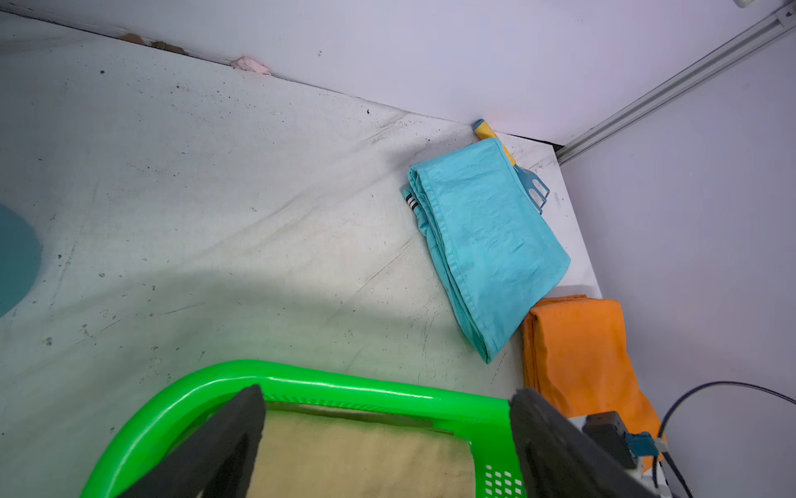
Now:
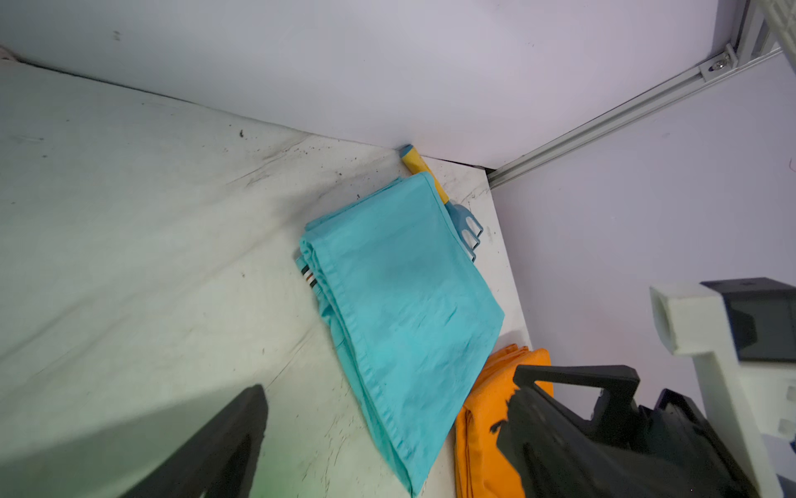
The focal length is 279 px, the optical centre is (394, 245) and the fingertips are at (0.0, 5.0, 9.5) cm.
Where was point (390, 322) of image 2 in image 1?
[469, 236]
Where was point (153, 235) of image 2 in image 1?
[327, 165]
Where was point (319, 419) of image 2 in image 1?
[419, 295]
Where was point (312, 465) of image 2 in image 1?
[416, 321]
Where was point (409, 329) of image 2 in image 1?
[483, 246]
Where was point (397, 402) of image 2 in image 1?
[475, 293]
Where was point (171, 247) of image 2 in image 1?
[336, 173]
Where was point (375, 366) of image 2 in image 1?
[459, 263]
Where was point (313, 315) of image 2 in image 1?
[413, 228]
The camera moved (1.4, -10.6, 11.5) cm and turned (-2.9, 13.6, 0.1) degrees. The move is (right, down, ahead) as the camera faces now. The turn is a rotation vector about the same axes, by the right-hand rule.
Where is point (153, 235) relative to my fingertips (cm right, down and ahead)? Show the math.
Same point in image 1: (327, 165)
Lens distortion: small
Corrected for the turn = (327, 165) rotated by (2.9, -13.6, -0.1) degrees = (249, 141)
Disparity in x = 249 − 153 = 96 px
Pixels from centre = 249 − 394 = -145 px
Depth = (focal length × move right − pixels from centre × move ahead) / disparity = (279 × 1.4 − (-145) × 11.5) / 96 = (390.6 − (-1667.5)) / 96 = 2058.1 / 96 = 21.4 cm
Right of the camera = (x − centre x) × depth / focal length = (153 − 394) × 21.4 / 279 = -18.5 cm
Down from the camera = (y − centre y) × depth / focal length = (235 − 245) × 21.4 / 279 = -0.8 cm
From the fingertips = (right, down, depth) − fingertips = (-18.5, -0.8, 21.4) − (0.0, 5.0, 9.5) = (-18.5, -5.8, 11.9) cm
Would closing now pinch that exact spot? no
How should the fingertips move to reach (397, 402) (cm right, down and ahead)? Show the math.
Same point in image 1: (475, 293)
Lens distortion: small
Corrected for the turn = (475, 293) rotated by (2.9, -13.6, -0.1) degrees = (406, 277)
Disparity in y = 277 − 402 = -125 px
Pixels from centre = 277 − 245 = 32 px
Depth = (focal length × move down − pixels from centre × move ahead) / disparity = (279 × (-10.6) − 32 × 11.5) / (-125) = (-2957.4 − 368) / (-125) = -3325.4 / (-125) = 26.6 cm
Right of the camera ≈ 0.3 cm
Down from the camera ≈ 14.0 cm
From the fingertips = (right, down, depth) − fingertips = (0.3, 14.0, 26.6) − (0.0, 5.0, 9.5) = (0.3, 9.0, 17.1) cm
Would closing now pinch that exact spot? no
